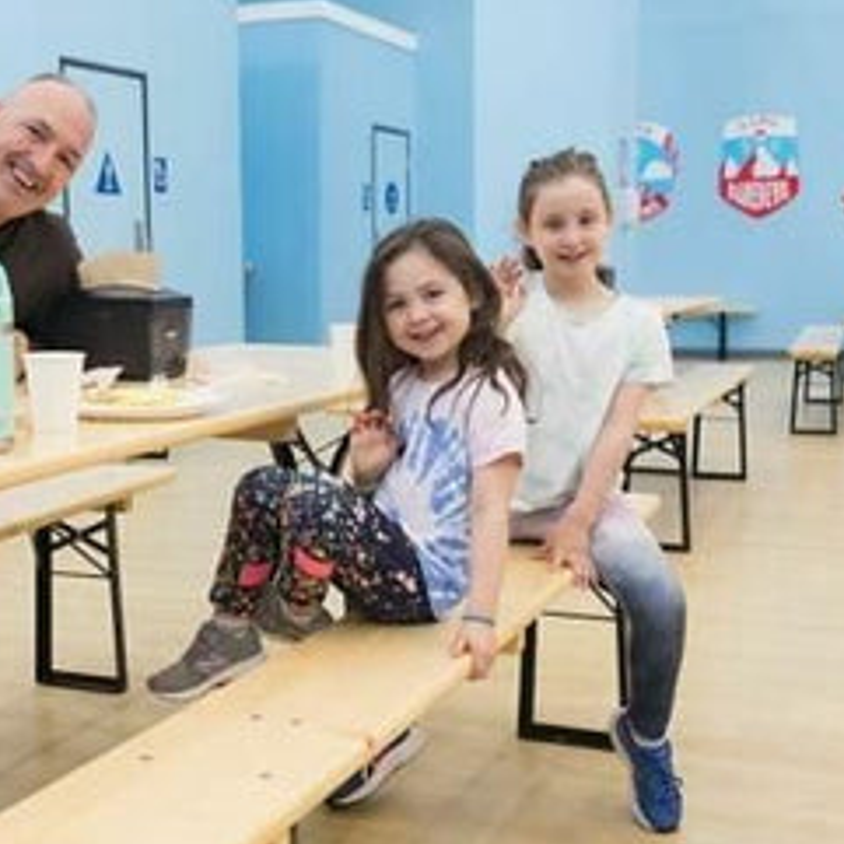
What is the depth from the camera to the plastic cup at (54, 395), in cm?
185.0
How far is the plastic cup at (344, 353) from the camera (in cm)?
266.8
